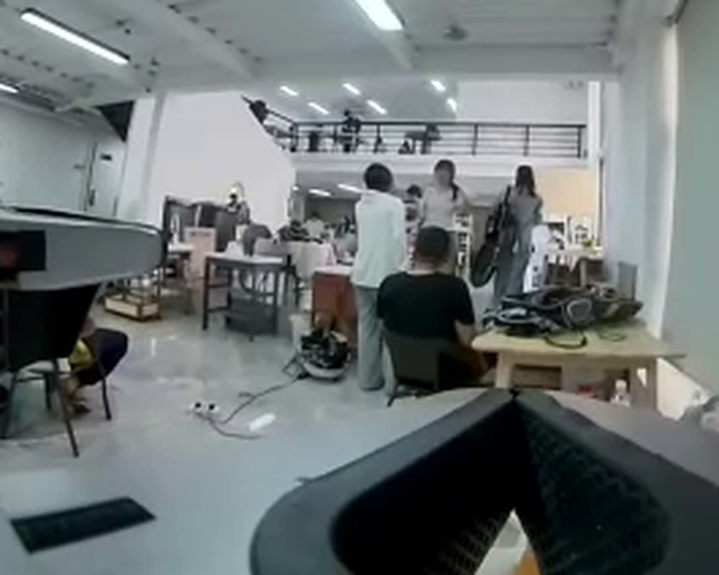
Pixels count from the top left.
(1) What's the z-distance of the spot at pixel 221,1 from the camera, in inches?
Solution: The depth is 117.9 in.
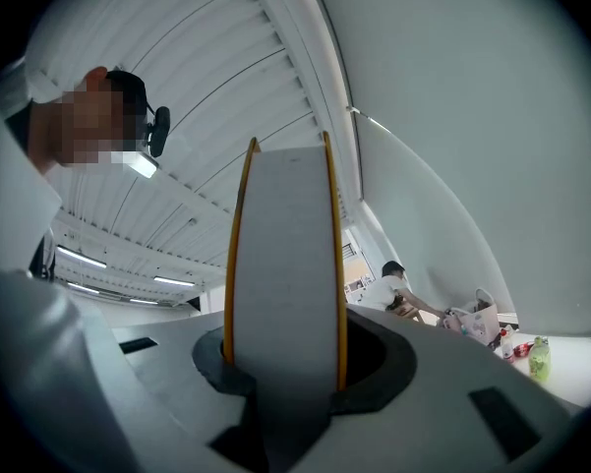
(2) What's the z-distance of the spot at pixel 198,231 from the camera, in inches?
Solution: The depth is 97.4 in.
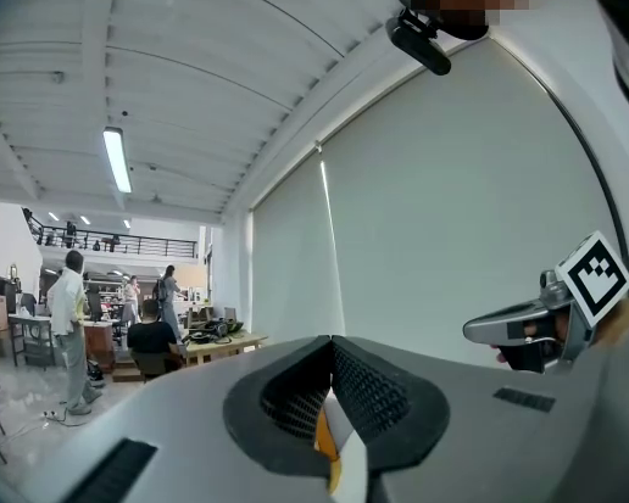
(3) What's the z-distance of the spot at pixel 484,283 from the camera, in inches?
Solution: The depth is 27.4 in.
